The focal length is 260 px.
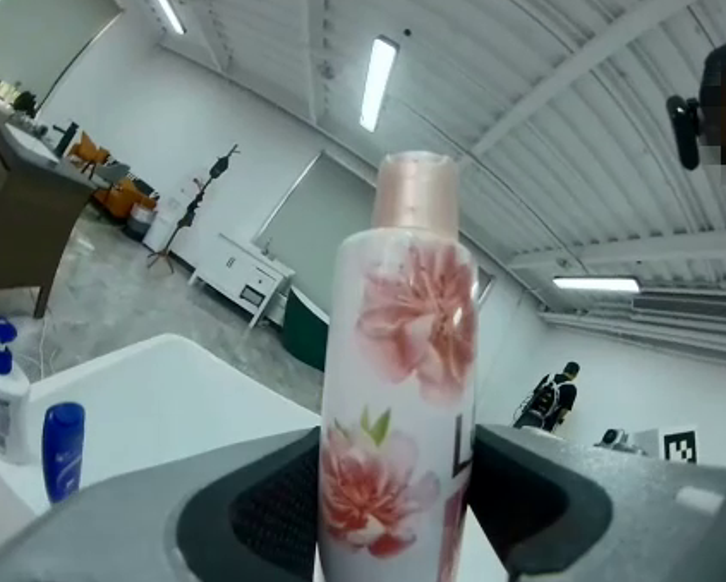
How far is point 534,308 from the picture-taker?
416.4 cm

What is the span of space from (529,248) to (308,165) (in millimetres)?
3494

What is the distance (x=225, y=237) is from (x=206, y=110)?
2.311m

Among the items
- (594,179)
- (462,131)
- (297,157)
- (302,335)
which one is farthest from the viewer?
(297,157)

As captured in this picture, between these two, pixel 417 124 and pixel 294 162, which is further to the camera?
pixel 294 162

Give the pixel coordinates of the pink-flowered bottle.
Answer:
(400, 332)

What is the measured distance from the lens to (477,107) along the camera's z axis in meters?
1.851

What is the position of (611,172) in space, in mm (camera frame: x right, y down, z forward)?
(1947, -989, 1428)

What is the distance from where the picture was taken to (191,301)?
2.726m

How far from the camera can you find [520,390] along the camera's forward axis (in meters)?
3.814

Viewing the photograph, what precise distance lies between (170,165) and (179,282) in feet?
6.527

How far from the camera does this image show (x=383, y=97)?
202.8cm

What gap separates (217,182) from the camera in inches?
140.08

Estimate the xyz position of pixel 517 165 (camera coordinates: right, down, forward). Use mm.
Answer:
(1482, -1260, 2152)

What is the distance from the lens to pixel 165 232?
10.525ft

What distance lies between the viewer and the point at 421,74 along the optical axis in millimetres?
1886

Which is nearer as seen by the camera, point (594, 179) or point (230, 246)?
point (594, 179)

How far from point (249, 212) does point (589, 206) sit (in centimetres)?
422.4
